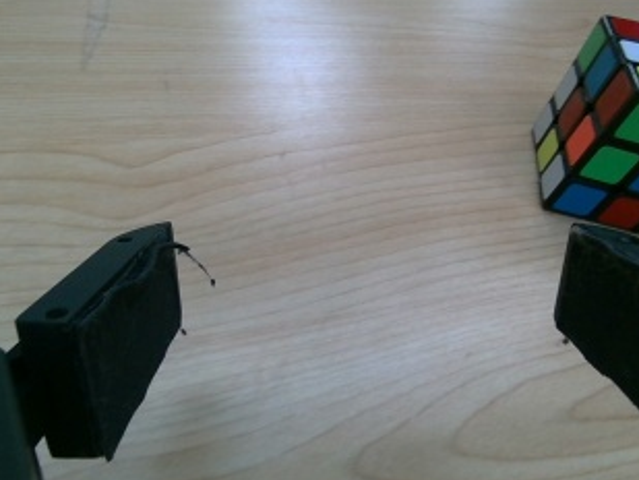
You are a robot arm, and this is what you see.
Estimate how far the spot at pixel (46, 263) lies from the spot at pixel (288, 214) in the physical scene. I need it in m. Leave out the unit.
0.08
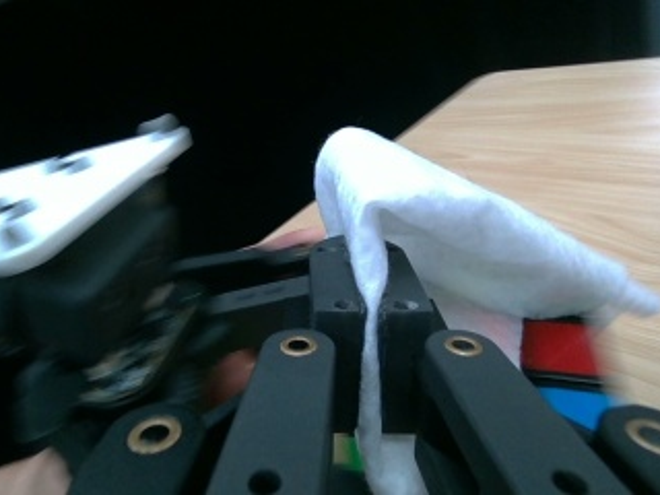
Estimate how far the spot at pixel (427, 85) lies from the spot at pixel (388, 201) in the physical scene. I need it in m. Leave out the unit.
1.34
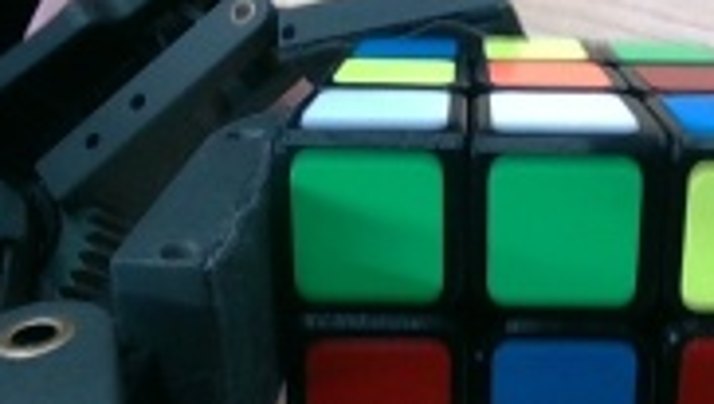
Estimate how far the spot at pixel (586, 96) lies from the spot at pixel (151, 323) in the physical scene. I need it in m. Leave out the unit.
0.05
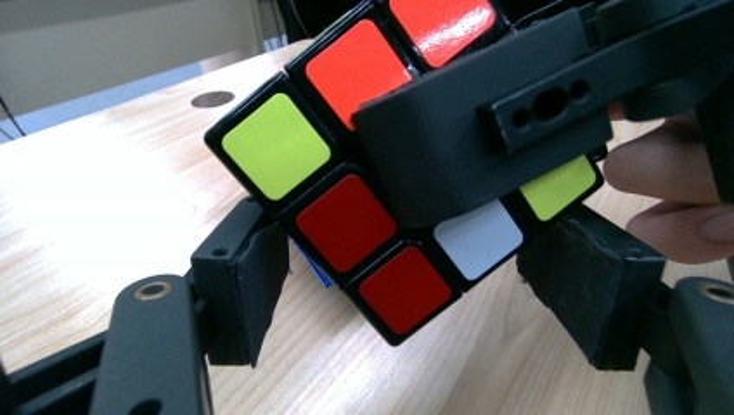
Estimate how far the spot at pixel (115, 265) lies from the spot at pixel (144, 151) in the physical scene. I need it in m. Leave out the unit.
0.15
